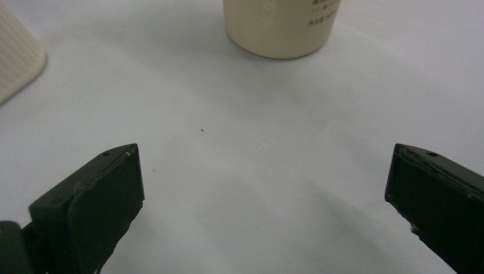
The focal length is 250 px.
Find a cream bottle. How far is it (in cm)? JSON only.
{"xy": [17, 54], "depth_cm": 15.8}
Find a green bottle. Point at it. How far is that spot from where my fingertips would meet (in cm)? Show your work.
Where the fingertips would meet: pixel (261, 151), depth ≈ 11.2 cm
Green bottle: pixel (280, 26), depth ≈ 14.6 cm
Ahead = object depth - fingertip depth = 14.6 - 11.2 = 3.4 cm
Right of the fingertips ≈ 1.4 cm
Down from the fingertips ≈ -7.2 cm
Straight-line distance = √(ahead² + right² + down²) = √(3.4² + 1.4² + (-7.2)²) = 8.1 cm
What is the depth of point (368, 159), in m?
0.132
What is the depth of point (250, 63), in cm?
16.8
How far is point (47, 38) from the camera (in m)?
0.186
